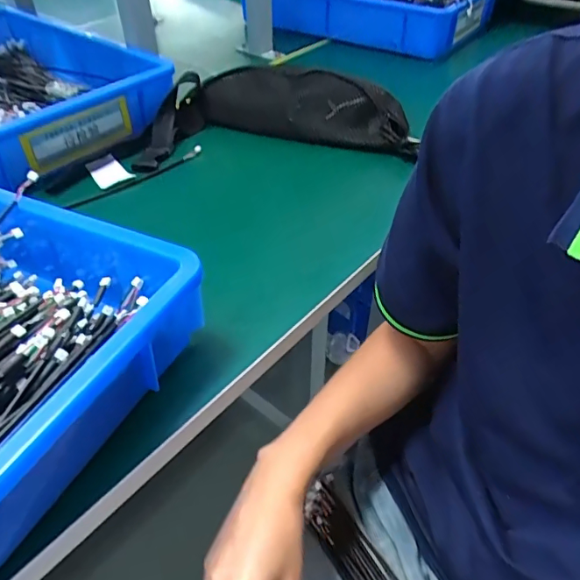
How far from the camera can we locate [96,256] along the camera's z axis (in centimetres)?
41.4

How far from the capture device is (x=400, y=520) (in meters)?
0.437

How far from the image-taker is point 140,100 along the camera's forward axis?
639 mm

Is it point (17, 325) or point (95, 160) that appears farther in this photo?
point (95, 160)

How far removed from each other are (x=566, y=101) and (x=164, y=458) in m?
0.311

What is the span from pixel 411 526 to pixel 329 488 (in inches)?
3.17

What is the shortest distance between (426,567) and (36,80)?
83.9 cm

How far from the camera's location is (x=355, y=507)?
0.458m

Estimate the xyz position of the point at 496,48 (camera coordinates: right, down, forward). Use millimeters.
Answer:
(358, -419, 853)

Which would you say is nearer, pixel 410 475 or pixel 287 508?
pixel 287 508

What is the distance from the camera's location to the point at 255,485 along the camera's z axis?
14.10 inches

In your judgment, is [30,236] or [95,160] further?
[95,160]

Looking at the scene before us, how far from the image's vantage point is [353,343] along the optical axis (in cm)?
102.1

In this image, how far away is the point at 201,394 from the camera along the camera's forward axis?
13.56 inches

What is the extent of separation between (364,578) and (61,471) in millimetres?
286

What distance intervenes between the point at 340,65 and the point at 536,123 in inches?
24.66

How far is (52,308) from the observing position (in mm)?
325

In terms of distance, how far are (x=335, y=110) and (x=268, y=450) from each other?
0.409 metres

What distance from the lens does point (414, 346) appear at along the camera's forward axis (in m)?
0.424

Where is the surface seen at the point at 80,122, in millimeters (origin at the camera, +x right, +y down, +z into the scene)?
(-238, -191, 558)

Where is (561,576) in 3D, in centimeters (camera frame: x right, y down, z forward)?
(18.1, 19.1, 32.8)

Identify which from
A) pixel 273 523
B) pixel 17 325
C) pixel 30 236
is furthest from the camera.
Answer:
pixel 30 236

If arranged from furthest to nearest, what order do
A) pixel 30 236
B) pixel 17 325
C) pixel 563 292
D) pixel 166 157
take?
1. pixel 166 157
2. pixel 30 236
3. pixel 17 325
4. pixel 563 292
